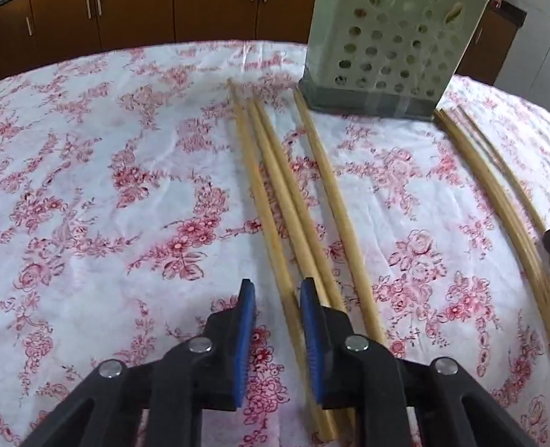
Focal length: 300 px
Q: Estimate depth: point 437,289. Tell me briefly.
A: 5.6 in from the camera.
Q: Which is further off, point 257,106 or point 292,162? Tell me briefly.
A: Probably point 257,106.
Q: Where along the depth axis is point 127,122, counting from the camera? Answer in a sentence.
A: The camera is 7.7 in from point 127,122.
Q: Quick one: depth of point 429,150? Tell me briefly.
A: Estimated at 8.5 in.
